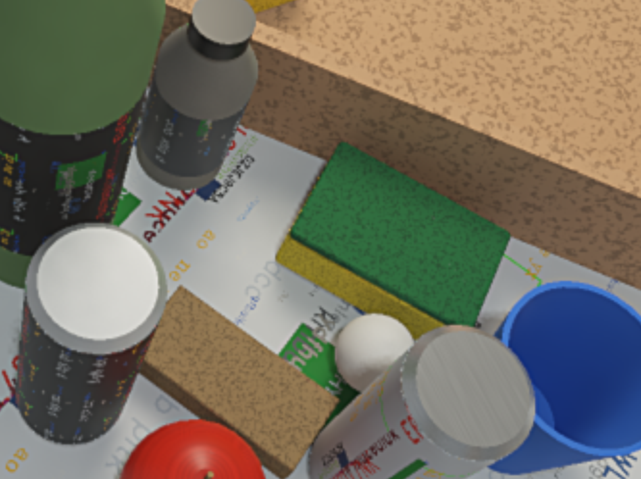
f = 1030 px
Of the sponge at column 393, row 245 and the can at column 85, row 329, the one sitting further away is the sponge.
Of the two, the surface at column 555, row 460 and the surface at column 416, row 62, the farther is the surface at column 416, row 62.
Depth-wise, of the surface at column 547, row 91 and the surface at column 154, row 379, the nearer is the surface at column 154, row 379.
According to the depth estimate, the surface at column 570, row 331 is 52.2 centimeters from the camera.
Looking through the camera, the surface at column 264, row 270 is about 54.7 centimeters away.
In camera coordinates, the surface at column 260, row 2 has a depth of 61.0 centimeters.
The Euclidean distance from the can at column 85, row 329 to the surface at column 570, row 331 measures 25.9 centimeters.
